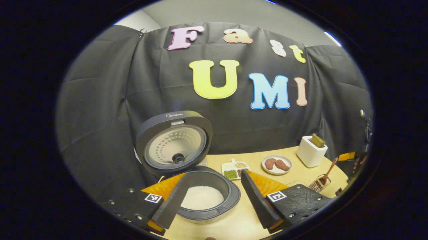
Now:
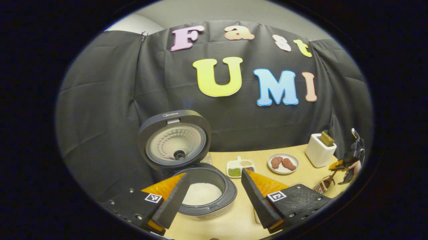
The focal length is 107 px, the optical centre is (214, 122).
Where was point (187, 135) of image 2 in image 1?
[188, 137]
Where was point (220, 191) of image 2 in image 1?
[221, 194]
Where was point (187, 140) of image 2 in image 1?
[187, 142]
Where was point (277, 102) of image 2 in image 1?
[270, 105]
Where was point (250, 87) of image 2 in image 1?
[244, 90]
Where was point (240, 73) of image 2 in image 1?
[236, 76]
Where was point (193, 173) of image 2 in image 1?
[191, 176]
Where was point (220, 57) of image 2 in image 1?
[217, 59]
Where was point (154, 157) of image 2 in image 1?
[151, 161]
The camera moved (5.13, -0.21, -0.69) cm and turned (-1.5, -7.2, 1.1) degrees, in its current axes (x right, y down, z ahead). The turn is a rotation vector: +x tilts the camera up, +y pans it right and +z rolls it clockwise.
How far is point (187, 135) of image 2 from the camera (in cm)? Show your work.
Same point in image 1: (188, 137)
Lens distortion: small
With the camera's turn undone = (188, 137) rotated by (1.5, 7.2, -1.1) degrees = (202, 134)
Parallax in x = 202 − 187 = 15 px
Pixels from centre = 202 − 214 = -12 px
Depth = (focal length × move right − pixels from centre × move ahead) / parallax = (107 × 5.13 − (-12) × (-0.69)) / 15 = (548.91 − 8.28) / 15 = 540.63 / 15 = 36.0 cm
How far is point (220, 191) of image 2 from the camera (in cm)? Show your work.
Same point in image 1: (221, 194)
Lens distortion: too large to triangulate
Depth by eye ≈ 36.0 cm
